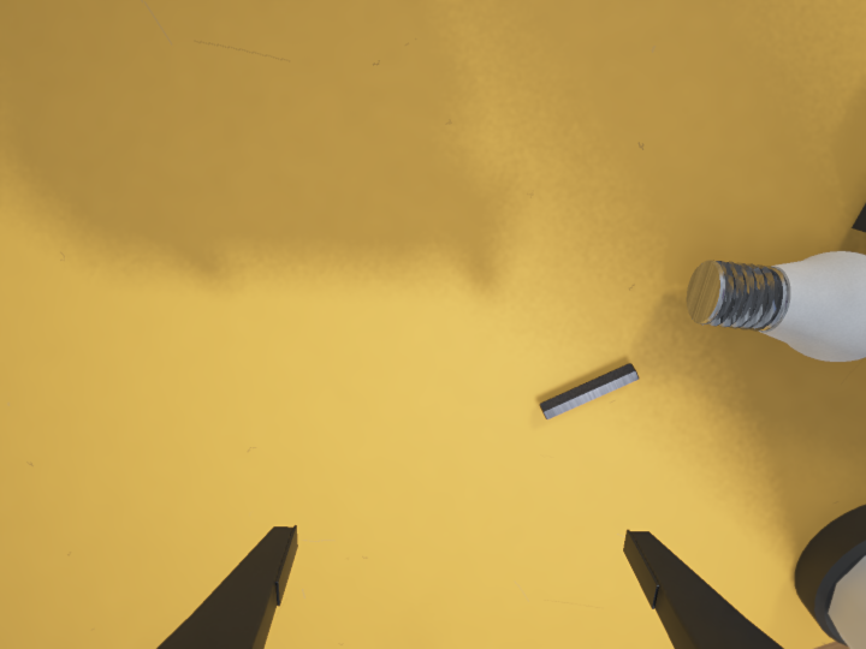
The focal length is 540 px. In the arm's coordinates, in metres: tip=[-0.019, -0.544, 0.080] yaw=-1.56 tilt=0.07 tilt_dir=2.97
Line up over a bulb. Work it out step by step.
Bulb: pixel (788, 302)
Going straight down, the gripper lands at: (449, 372)
Offset right in the picture ≈ 0.121 m
Offset up in the picture ≈ 0.051 m
Picture right, in the arm's axes = (cos(yaw), sin(yaw)) = (cos(-1.56), sin(-1.56)) = (0.011, -1.000)
Picture up, in the arm's axes = (-sin(yaw), cos(yaw)) = (1.000, 0.011)
Move = offset right · picture right + offset up · picture up = 0.121 · (0.011, -1.000) + 0.051 · (1.000, 0.011) = (0.052, -0.120) m
New position = tip + move = (-0.019, -0.544) + (0.052, -0.120) = (0.033, -0.664) m
Length of the move = √(0.052² + (-0.120)²) = 0.131 m
Lined up before moving (within 0.02 m)? 0.131 ≥ 0.02, so no
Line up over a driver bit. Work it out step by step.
Driver bit: pixel (589, 391)
Going straight down, the gripper lands at: (449, 372)
Offset right in the picture ≈ 0.062 m
Offset up in the picture ≈ -0.003 m
Picture right, in the arm's axes = (cos(yaw), sin(yaw)) = (cos(-1.56), sin(-1.56)) = (0.011, -1.000)
Picture up, in the arm's axes = (-sin(yaw), cos(yaw)) = (1.000, 0.011)
Move = offset right · picture right + offset up · picture up = 0.062 · (0.011, -1.000) + (-0.003) · (1.000, 0.011) = (-0.002, -0.062) m
New position = tip + move = (-0.019, -0.544) + (-0.002, -0.062) = (-0.021, -0.606) m
Length of the move = √((-0.002)² + (-0.062)²) = 0.062 m
Lined up before moving (within 0.02 m)? 0.062 ≥ 0.02, so no
